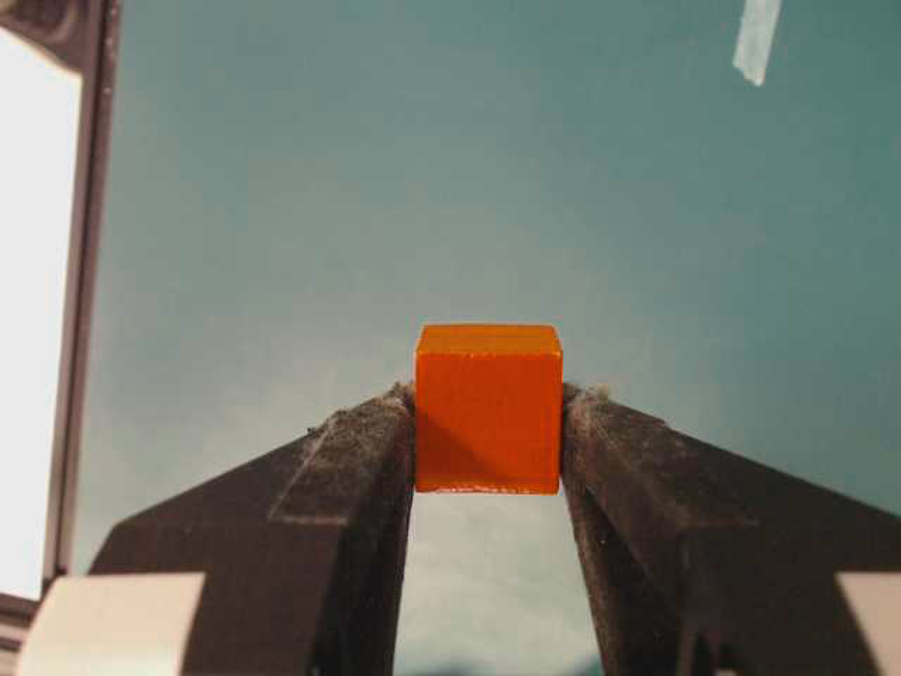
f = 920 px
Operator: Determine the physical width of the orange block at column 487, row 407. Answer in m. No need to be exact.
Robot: 0.02 metres
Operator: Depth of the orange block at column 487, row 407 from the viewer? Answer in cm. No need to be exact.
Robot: 13 centimetres
